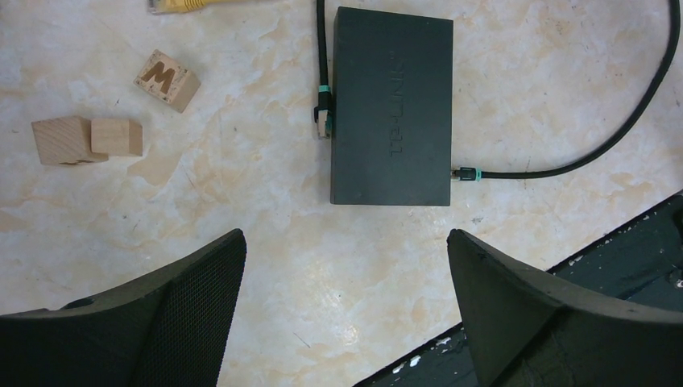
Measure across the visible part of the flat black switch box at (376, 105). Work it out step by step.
Actual size ≈ 10.0 cm
Endpoints: (334, 105), (451, 107)
Size in the image = sqrt((451 - 334)^2 + (107 - 105)^2) = 117 px
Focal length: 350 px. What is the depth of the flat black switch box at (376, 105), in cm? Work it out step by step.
Depth = focal length * actual size / size in the image = 350 * 10.0 / 117 = 29.9 cm
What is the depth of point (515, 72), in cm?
33.2
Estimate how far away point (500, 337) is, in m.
0.099
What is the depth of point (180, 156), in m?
0.280
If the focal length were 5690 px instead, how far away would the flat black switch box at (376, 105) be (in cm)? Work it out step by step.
Depth = focal length * actual size / size in the image = 5690 * 10.0 / 117 = 486.3 cm
